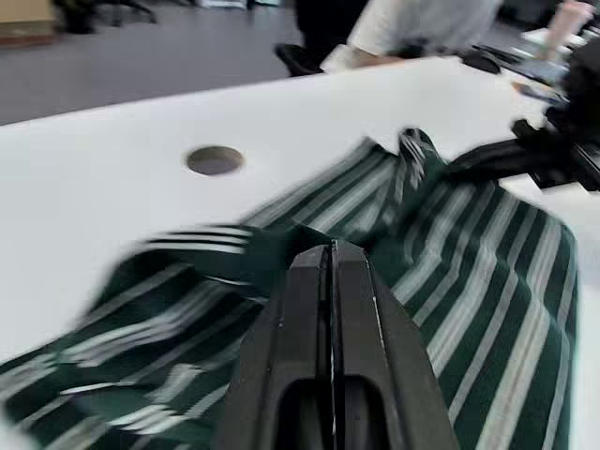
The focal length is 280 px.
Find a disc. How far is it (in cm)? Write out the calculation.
Pixel: (216, 159)
Opposite edges: (186, 161), (244, 161)
Size in the image = 244 − 186 = 58 px
True size ≈ 6.3 cm
Distance from the camera = focal length × true size / size in the image = 280 × 6.3 / 58 = 30.4 cm
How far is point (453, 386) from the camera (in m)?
0.177
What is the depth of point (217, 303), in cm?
18.0
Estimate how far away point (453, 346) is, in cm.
19.0
